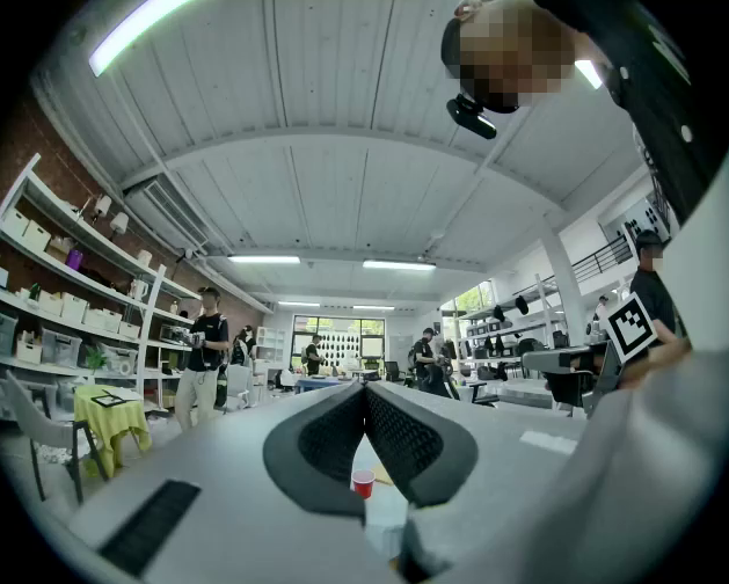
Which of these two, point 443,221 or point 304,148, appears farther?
point 443,221

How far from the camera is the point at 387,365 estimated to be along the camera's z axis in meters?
5.43

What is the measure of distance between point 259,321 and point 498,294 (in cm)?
1040.3

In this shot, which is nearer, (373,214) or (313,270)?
(373,214)

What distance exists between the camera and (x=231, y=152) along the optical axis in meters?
1.27

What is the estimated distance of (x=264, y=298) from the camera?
532.2cm

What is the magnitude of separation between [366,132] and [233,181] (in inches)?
64.82

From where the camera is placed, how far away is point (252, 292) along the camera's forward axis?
4631mm

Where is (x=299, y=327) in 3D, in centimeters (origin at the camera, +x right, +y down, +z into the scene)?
(-218.3, 119.0, 562.8)

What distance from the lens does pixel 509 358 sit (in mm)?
2022

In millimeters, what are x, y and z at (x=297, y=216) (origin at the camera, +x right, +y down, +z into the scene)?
(-947, -1074, 2273)

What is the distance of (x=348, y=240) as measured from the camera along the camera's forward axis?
281.4cm

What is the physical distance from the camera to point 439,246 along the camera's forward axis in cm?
290.4

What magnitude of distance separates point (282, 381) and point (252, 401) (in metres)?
1.91

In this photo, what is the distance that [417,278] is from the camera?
13.550 ft

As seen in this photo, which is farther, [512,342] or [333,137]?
[512,342]

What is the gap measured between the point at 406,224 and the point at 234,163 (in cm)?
230.4

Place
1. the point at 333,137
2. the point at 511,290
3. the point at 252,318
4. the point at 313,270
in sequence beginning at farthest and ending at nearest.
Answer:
the point at 511,290, the point at 252,318, the point at 313,270, the point at 333,137

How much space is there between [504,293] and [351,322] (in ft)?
23.31

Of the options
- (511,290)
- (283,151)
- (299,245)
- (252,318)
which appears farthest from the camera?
(511,290)

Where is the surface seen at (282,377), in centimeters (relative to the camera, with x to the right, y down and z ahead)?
(-246.7, 255.5, 466.4)

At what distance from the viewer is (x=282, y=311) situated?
575.5 cm

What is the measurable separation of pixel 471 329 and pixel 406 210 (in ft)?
8.99
